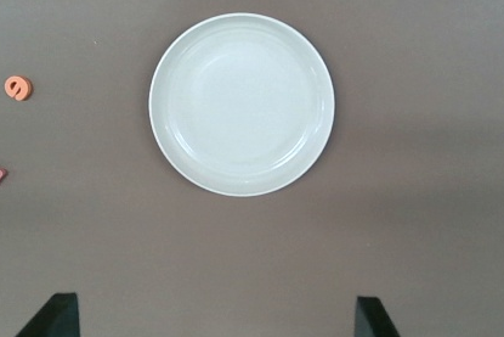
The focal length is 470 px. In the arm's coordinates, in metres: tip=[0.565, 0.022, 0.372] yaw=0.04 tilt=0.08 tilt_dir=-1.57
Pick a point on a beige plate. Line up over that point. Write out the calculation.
Beige plate: at (243, 104)
Going straight down, the gripper lands at: (239, 124)
Gap right in the image ≈ 0.004 m
Gap up in the image ≈ 0.024 m
Image right, in the arm's axes = (cos(yaw), sin(yaw)) = (cos(0.04), sin(0.04)) = (0.999, 0.040)
Image up, in the arm's axes = (-sin(yaw), cos(yaw)) = (-0.040, 0.999)
Move = gap right × image right + gap up × image up = 0.004 × (0.999, 0.040) + 0.024 × (-0.040, 0.999) = (0.003, 0.024) m
Goal = tip + move = (0.565, 0.022) + (0.003, 0.024) = (0.568, 0.046) m
Distance to move = √(0.003² + 0.024²) = 0.024 m
Lined up before moving (within 0.02 m)? 0.024 ≥ 0.02, so no
